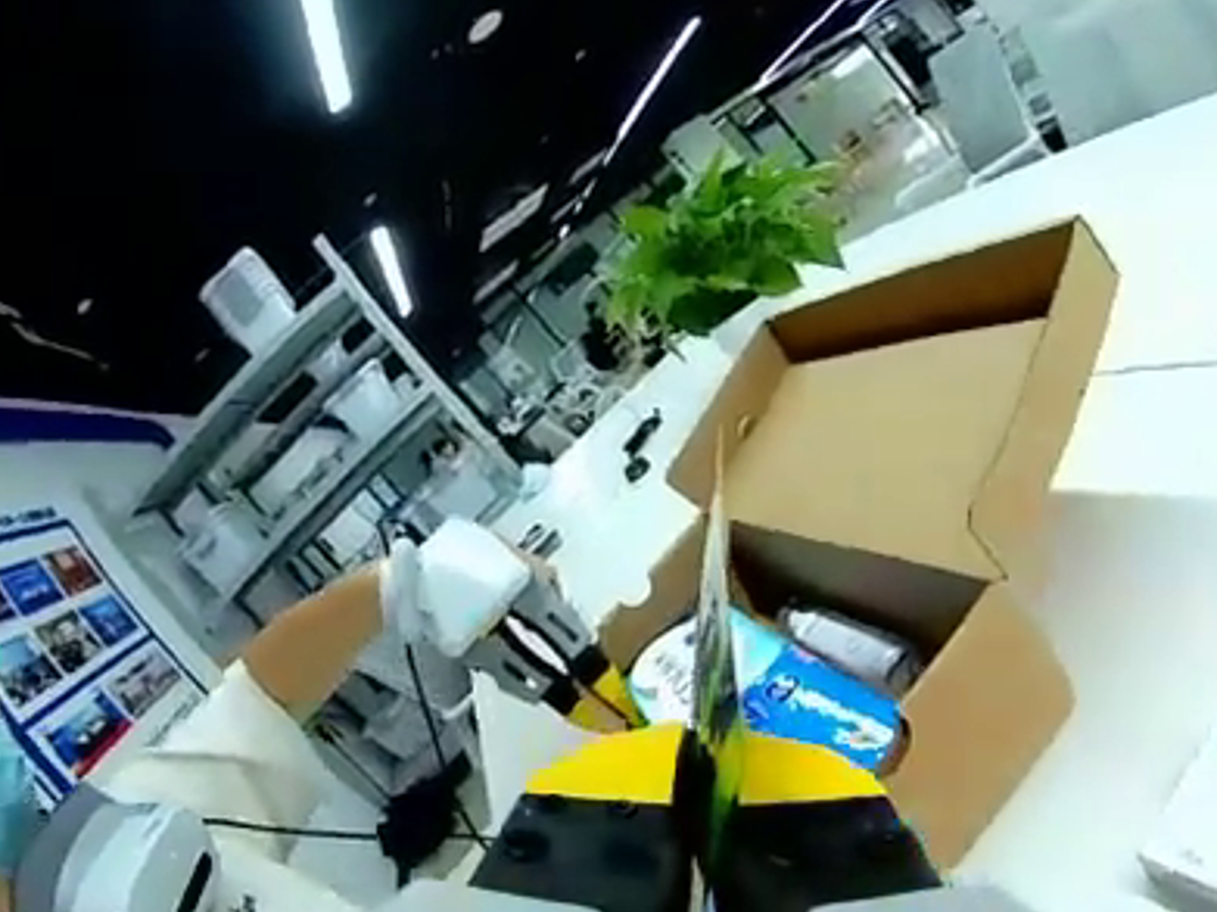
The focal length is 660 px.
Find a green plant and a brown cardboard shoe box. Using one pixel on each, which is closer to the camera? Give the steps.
Green plant: at (733, 241), depth ~ 84.2 cm
Brown cardboard shoe box: at (891, 421), depth ~ 34.9 cm
Comparison: 34.9 < 84.2
Closer: brown cardboard shoe box
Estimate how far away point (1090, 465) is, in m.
0.349
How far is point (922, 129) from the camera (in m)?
4.456
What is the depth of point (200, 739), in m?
0.435
